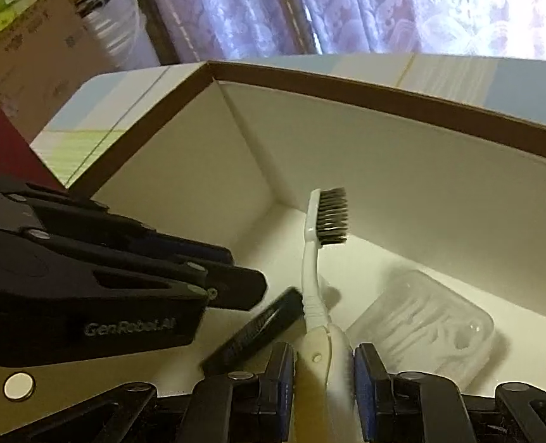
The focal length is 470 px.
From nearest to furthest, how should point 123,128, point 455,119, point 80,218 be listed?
point 455,119 → point 80,218 → point 123,128

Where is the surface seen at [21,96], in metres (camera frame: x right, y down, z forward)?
(-0.630, -0.312, 1.035)

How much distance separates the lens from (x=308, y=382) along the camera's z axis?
131mm

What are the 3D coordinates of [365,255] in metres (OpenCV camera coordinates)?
(0.052, 0.019, 0.263)

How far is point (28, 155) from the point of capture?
0.33m

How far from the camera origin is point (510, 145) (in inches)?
5.59

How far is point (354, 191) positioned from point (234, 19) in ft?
4.37

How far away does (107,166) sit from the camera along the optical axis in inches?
9.22

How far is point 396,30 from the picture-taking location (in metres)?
1.27

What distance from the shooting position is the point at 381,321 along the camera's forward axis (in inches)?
8.98

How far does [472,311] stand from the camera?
209 millimetres

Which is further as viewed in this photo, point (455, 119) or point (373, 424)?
point (455, 119)

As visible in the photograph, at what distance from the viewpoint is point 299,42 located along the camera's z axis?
138.1 centimetres

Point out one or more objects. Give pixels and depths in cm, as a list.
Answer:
- white toothbrush [311, 268]: 17.0 cm
- small white disc [19, 385]: 22.5 cm

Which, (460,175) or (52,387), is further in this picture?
(52,387)

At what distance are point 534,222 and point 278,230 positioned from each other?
17.5 cm

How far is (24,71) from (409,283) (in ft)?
3.75
